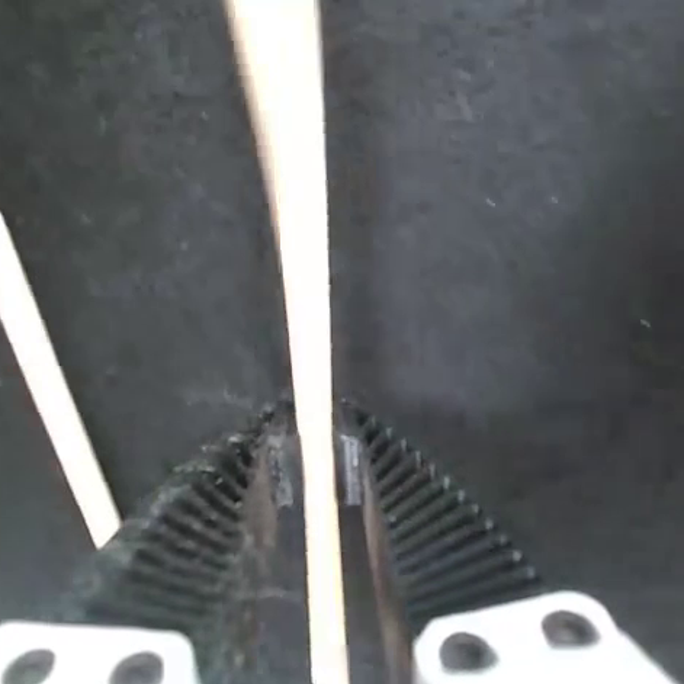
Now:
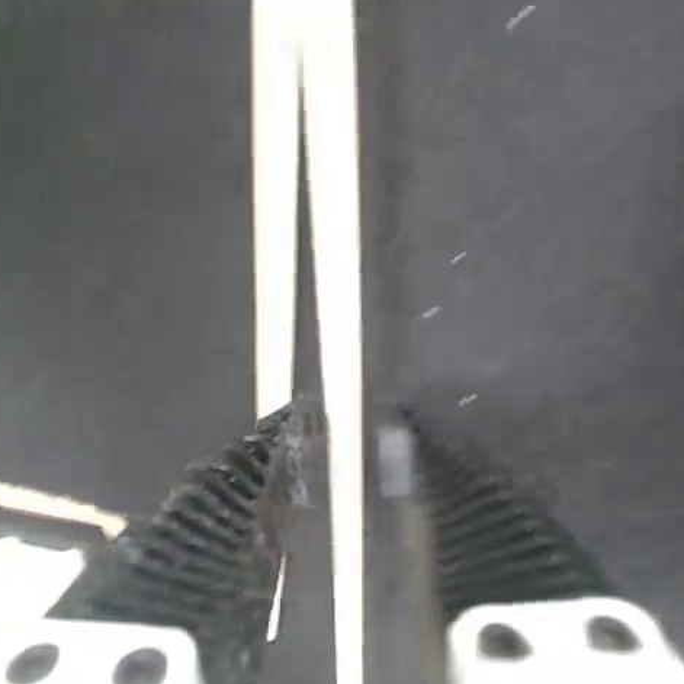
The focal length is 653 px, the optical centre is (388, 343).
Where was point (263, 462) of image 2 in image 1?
on the gripper
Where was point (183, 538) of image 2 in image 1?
on the gripper
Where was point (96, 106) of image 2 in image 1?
out of view
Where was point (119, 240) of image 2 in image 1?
out of view
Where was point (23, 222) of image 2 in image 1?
out of view
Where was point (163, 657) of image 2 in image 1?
on the gripper
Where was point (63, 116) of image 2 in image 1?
out of view
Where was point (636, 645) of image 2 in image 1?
on the gripper
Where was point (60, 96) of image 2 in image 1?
out of view
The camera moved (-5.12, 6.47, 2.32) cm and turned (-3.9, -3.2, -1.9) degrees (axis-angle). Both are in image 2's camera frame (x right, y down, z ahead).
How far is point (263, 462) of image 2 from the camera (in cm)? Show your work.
Match in image 1: it moves with the camera, so can't triangulate
Estimated depth ≈ 11.2 cm
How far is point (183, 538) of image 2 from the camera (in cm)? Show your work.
Match in image 1: it moves with the camera, so can't triangulate
Estimated depth ≈ 9.3 cm
